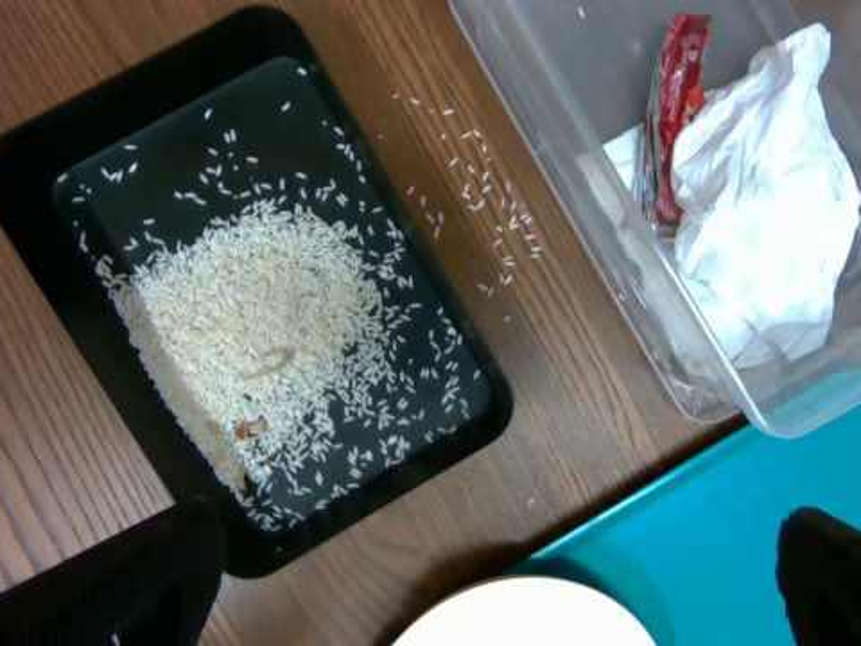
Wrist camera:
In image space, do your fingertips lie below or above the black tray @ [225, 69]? below
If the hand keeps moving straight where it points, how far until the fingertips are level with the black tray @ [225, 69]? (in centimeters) 29.8
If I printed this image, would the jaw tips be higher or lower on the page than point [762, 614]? higher
